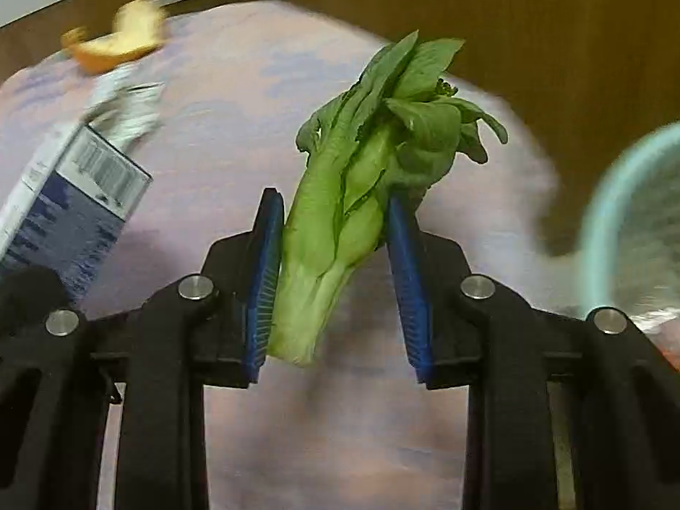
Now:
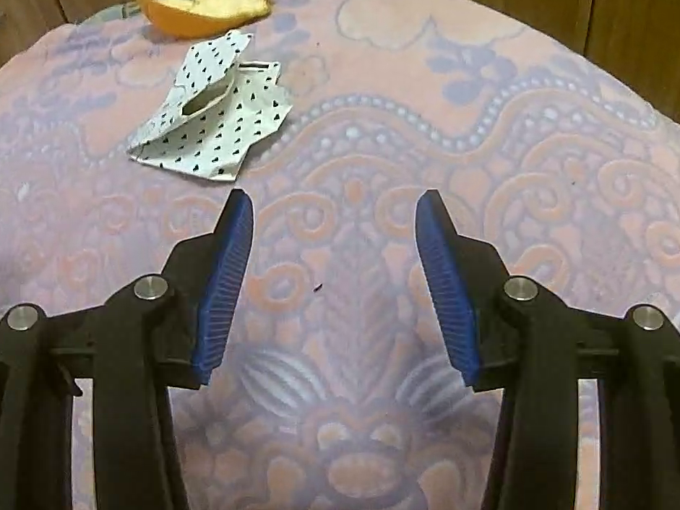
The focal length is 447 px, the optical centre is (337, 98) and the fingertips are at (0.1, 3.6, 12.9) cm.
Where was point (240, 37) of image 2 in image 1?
[130, 67]
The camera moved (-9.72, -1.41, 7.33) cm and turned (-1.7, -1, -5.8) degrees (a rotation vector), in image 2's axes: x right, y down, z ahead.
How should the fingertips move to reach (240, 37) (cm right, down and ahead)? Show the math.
Same point in image 1: (130, 67)
Lens distortion: too large to triangulate
Depth by eye ≈ 24.4 cm
Right of the camera = (x − centre x) × depth / focal length = (240 − 337) × 24.4 / 447 = -5.3 cm
Down from the camera = (y − centre y) × depth / focal length = (37 − 98) × 24.4 / 447 = -3.3 cm
Offset = (right, down, depth) − fingertips = (-5.3, -3.3, 24.4) − (0.1, 3.6, 12.9) = (-5.4, -6.9, 11.5) cm
Is that point where the fingertips would close? no
